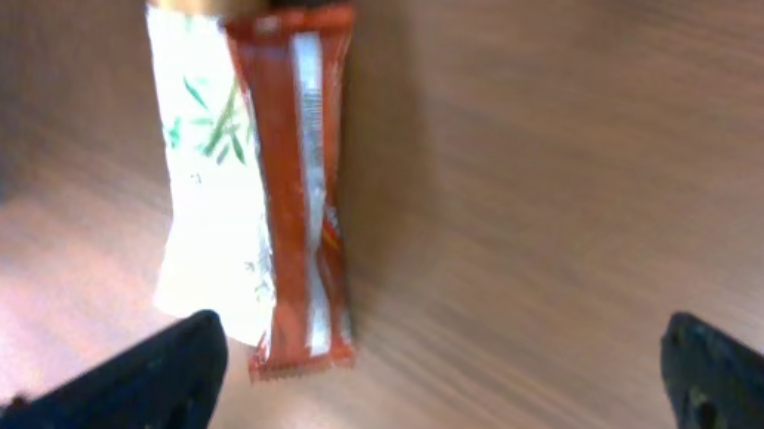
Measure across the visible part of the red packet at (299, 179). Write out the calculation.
True span ≈ 16.9 cm
Edges: (288, 9), (313, 369)
Span in the image = √((313 - 288)² + (369 - 9)²) = 361 px
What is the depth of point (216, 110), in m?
0.21
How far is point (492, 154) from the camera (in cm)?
19.1
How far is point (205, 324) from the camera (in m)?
0.09
